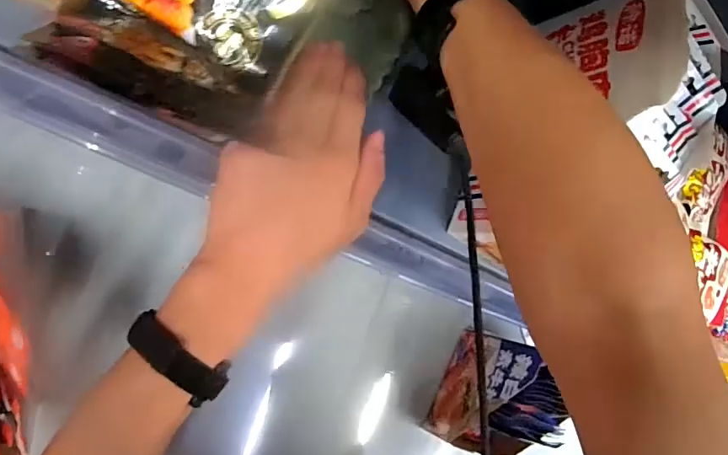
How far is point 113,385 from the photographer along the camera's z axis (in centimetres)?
25.8

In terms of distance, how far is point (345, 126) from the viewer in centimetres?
30.8

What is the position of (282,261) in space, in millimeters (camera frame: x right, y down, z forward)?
(-47, 20, 297)

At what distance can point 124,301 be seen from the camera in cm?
42.0

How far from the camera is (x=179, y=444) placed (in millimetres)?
453

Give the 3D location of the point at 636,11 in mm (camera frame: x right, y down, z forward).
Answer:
(193, -147, 303)

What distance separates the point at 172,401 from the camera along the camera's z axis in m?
0.27

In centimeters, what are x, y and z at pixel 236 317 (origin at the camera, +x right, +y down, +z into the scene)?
(-7.3, 5.2, 29.2)

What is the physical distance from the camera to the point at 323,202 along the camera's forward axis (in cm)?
29.8

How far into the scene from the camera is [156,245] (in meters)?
0.43

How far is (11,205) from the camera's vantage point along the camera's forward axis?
388 millimetres

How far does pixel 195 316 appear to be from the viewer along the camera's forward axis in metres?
0.28
